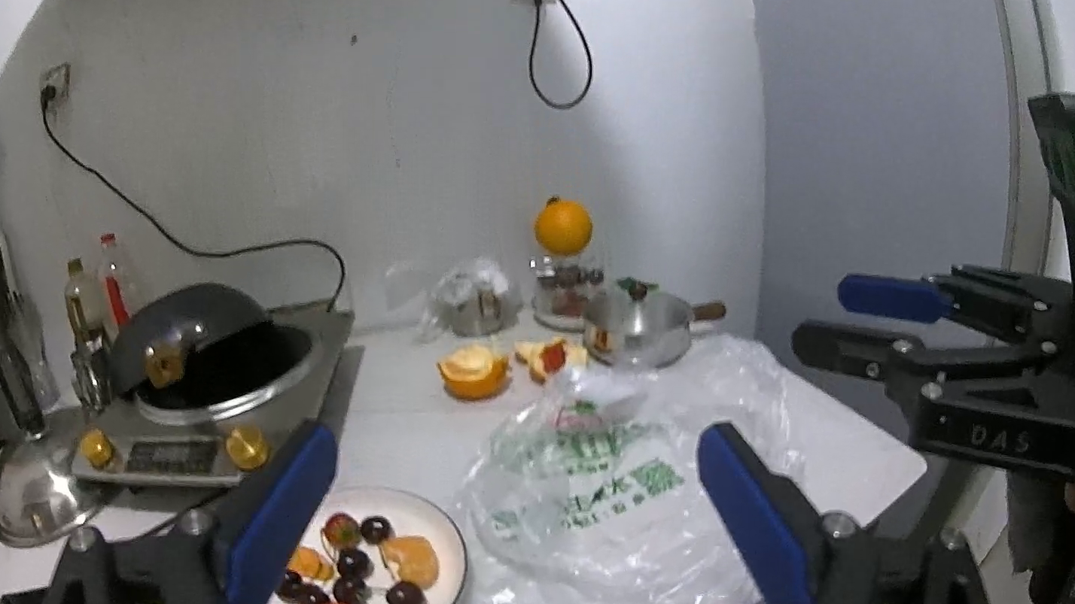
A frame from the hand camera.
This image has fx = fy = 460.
If you scatter-plot the objects' pixel coordinates on matplotlib's default y-up axes without inverting them, which of the whole orange at (564,223) or the dark cherry at (376,529) is plotted higher? -> the dark cherry
Reading the image line by line, starting at the top like a page of text, which of the whole orange at (564,223) or the dark cherry at (376,529) comes later? -> the dark cherry
For the dark cherry at (376,529) to have a larger x coordinate than the whole orange at (564,223), which way must the x-axis increase across the image: right or left? -> left
With depth measured from the camera, does `depth(the dark cherry at (376,529)) > depth(the whole orange at (564,223))` hold? -> no
If this photo were printed on clear film and viewed from the front, would the whole orange at (564,223) be on the right or left of the dark cherry at (376,529)? -> right
For an observer way out past the dark cherry at (376,529) and the whole orange at (564,223), facing the camera, which would be the background object, the dark cherry at (376,529) or the whole orange at (564,223)? -> the dark cherry
